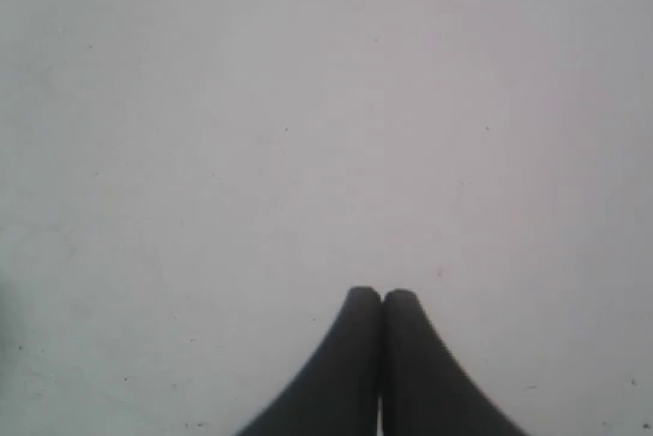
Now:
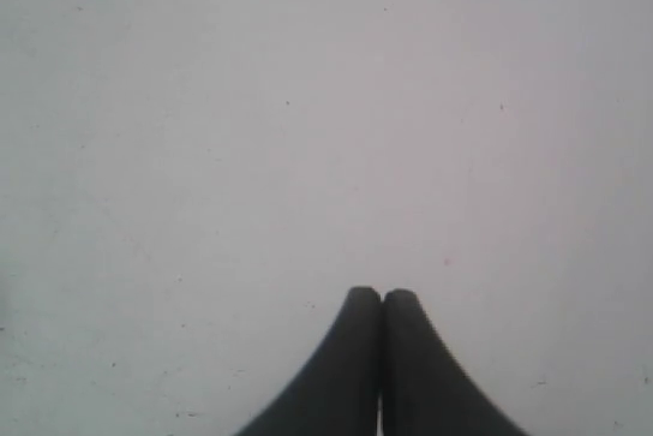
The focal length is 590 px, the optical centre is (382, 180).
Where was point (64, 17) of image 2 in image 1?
[73, 51]
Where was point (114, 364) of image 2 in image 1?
[125, 378]
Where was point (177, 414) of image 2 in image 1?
[186, 425]
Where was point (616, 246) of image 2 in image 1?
[601, 254]
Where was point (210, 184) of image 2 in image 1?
[214, 204]
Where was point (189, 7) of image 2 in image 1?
[191, 39]
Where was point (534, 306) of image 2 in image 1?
[524, 313]
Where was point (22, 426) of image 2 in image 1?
out of view
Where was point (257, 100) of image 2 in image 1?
[257, 124]
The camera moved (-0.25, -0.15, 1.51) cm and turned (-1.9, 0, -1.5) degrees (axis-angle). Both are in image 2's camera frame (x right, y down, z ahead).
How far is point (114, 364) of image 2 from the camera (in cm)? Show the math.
Same point in image 1: (125, 378)
Lens distortion: small
Corrected for the turn = (125, 378) rotated by (1.9, 0, 1.5) degrees = (123, 350)
Disparity in y = 350 - 364 = -14 px
Pixels from centre = 350 - 180 = 170 px
Depth = (focal length * move down - pixels from centre * move ahead) / disparity = (590 * (-0.15) - 170 * 1.51) / (-14) = (-88.5 - 256.7) / (-14) = -345.2 / (-14) = 24.7 cm
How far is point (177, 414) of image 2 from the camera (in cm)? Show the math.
Same point in image 1: (186, 425)
Lens distortion: small
Corrected for the turn = (186, 425) rotated by (1.9, 0, 1.5) degrees = (183, 397)
Disparity in y = 397 - 414 = -17 px
Pixels from centre = 397 - 180 = 217 px
Depth = (focal length * move down - pixels from centre * move ahead) / disparity = (590 * (-0.15) - 217 * 1.51) / (-17) = (-88.5 - 327.67) / (-17) = -416.17 / (-17) = 24.5 cm
